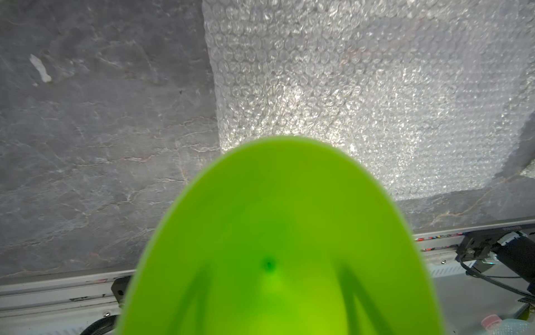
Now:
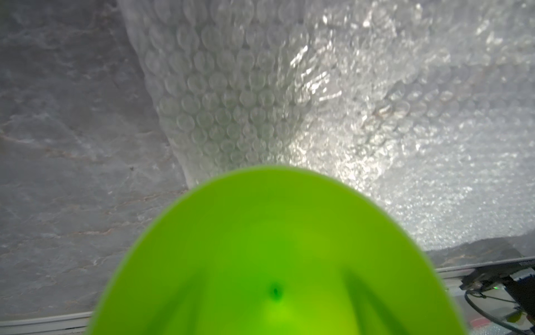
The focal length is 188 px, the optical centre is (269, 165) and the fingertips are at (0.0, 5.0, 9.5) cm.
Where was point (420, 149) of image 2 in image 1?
[380, 80]
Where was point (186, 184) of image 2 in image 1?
[217, 110]
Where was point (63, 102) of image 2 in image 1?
[147, 32]
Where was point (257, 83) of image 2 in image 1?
[268, 19]
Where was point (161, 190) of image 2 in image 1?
[198, 115]
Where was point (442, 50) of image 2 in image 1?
[380, 4]
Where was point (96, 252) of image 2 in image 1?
[133, 183]
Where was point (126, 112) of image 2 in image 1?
[186, 43]
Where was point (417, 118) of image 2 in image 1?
[374, 53]
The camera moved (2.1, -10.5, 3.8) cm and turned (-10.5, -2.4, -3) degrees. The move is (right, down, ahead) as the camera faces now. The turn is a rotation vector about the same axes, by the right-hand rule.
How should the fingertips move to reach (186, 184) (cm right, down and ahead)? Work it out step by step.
Match in image 1: (217, 110)
Lens distortion: small
Without the rotation = (217, 110) rotated by (10.5, 2.4, 3) degrees = (226, 68)
Parallax in y = 68 − 184 = -116 px
Pixels from centre = 68 − 165 = -97 px
Depth = (focal length × move down − pixels from centre × move ahead) / parallax = (188 × (-10.5) − (-97) × 3.8) / (-116) = (-1974 − (-368.6)) / (-116) = -1605.4 / (-116) = 13.8 cm
Right of the camera = (x − centre x) × depth / focal length = (186 − 269) × 13.8 / 188 = -6.1 cm
Down from the camera = (y − centre y) × depth / focal length = (184 − 165) × 13.8 / 188 = 1.4 cm
From the fingertips = (right, down, depth) − fingertips = (-6.1, 1.4, 13.8) − (0.0, 5.0, 9.5) = (-6.1, -3.6, 4.3) cm
Between the fingers? no
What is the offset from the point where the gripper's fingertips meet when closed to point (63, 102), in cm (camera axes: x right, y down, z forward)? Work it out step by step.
Match in image 1: (147, 32)
Lens distortion: small, but non-square pixels can throw off triangulation
Depth ≈ 10.1 cm
Right of the camera ≈ -11.2 cm
Down from the camera ≈ -3.2 cm
From the fingertips = (right, down, depth) − fingertips = (-11.2, -3.2, 10.1) − (0.0, 5.0, 9.5) = (-11.2, -8.2, 0.6) cm
Between the fingers? no
